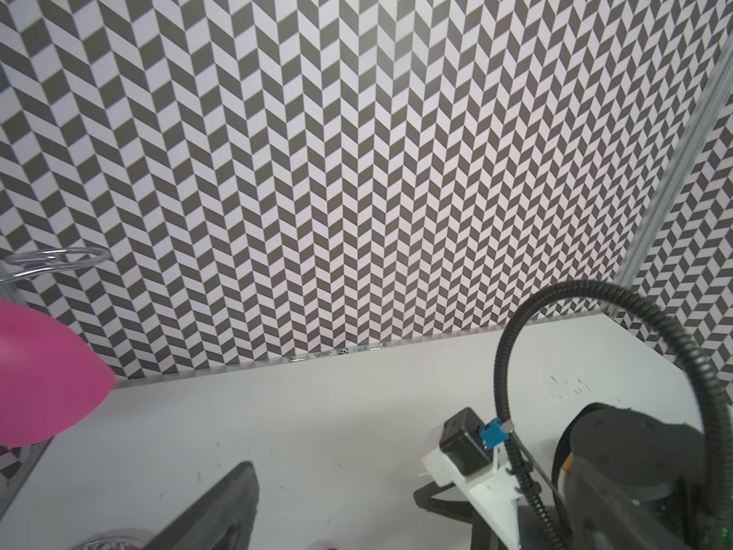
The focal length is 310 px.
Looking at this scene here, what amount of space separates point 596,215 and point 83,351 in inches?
32.75

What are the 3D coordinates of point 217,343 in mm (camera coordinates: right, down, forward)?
(-274, 124, 595)

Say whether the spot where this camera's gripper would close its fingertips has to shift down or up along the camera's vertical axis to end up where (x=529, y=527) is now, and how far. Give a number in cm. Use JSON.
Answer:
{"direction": "down", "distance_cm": 11.3}

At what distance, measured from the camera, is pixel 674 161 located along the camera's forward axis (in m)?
0.596

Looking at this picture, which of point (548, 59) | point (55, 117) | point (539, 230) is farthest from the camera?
point (539, 230)

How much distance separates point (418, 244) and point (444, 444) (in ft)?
1.330

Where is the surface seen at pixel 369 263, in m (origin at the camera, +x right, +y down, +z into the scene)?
(0.010, -0.018, 0.574)

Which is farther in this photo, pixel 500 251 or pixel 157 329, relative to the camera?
pixel 500 251

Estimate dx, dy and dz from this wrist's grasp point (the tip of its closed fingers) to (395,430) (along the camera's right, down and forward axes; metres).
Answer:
(0.039, 0.177, 0.383)

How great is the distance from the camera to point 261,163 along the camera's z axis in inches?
18.56

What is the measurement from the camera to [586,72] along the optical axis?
1.596ft

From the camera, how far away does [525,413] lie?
501 mm

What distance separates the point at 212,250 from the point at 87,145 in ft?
0.581

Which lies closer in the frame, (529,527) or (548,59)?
(529,527)

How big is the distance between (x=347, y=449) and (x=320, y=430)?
0.054 m

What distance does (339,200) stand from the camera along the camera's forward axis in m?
0.514

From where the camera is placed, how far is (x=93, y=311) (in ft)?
1.723

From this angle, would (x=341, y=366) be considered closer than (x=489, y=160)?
No

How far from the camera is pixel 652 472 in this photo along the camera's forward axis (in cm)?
14.9

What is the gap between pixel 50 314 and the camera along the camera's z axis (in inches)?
20.13

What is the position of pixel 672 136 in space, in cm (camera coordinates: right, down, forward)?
(60.5, -25.9, 56.9)

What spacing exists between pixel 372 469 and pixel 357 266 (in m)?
0.311

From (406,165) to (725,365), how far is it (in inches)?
28.91

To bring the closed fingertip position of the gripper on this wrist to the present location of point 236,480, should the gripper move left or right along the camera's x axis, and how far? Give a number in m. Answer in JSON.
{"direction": "left", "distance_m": 0.045}

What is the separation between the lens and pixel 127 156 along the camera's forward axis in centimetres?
44.1

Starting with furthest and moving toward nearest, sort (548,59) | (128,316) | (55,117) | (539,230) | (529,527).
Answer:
(539,230)
(128,316)
(548,59)
(55,117)
(529,527)

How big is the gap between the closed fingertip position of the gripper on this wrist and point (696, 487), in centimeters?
18.1
